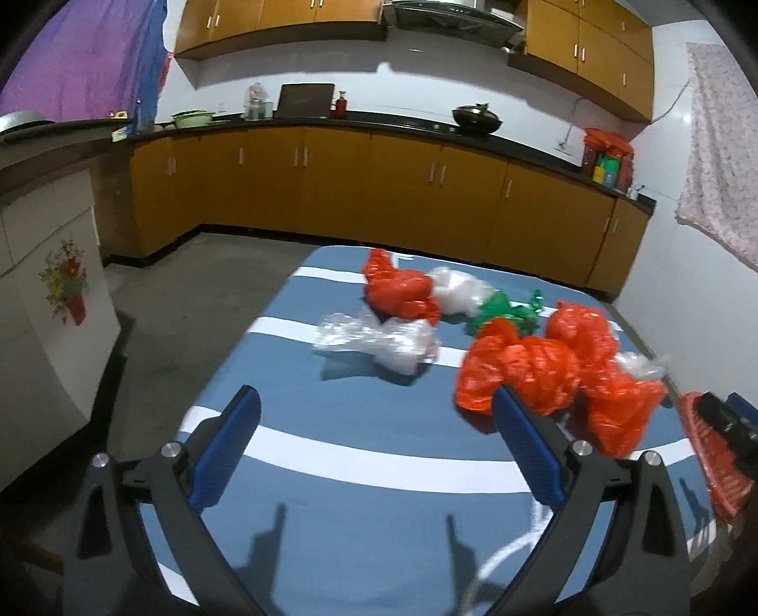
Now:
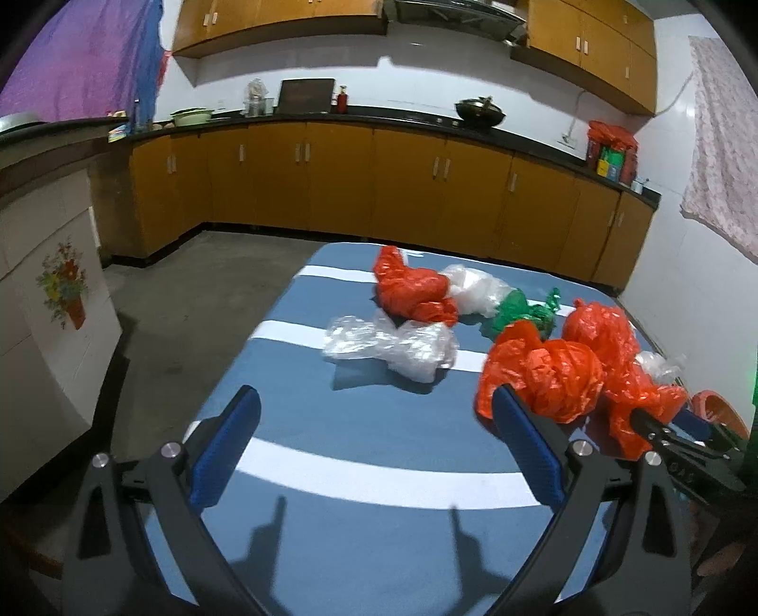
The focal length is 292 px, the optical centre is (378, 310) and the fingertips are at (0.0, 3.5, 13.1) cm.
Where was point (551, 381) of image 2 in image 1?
[527, 375]
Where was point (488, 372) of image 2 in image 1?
[466, 366]
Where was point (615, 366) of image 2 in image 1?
[591, 363]
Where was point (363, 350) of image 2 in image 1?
[349, 343]
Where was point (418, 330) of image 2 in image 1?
[401, 326]
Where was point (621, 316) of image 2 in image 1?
[601, 316]
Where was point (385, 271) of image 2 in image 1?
[374, 272]
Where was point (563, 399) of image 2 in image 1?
[537, 392]
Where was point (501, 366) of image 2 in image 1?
[479, 360]
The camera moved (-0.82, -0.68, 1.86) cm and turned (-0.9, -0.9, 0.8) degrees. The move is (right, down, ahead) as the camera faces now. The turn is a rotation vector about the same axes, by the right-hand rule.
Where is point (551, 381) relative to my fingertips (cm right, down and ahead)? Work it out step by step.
In image 1: (527, 375)
Lens distortion: too large to triangulate
Depth by eye ≈ 18.4 cm
Right of the camera ≈ 12.9 cm
Down from the camera ≈ 5.3 cm
Offset = (right, down, depth) − fingertips = (12.9, 5.3, 18.4) − (0.0, 3.5, 13.1) = (12.9, 1.8, 5.3) cm
Would the fingertips close on that exact spot? no
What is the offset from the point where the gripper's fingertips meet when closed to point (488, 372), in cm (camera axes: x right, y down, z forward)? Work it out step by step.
In image 1: (466, 366)
Lens distortion: too large to triangulate
Depth by eye ≈ 21.1 cm
Right of the camera ≈ 8.5 cm
Down from the camera ≈ 4.8 cm
Offset = (right, down, depth) − fingertips = (8.5, 4.8, 21.1) − (0.0, 3.5, 13.1) = (8.5, 1.3, 8.0) cm
Would the fingertips close on that exact spot? no
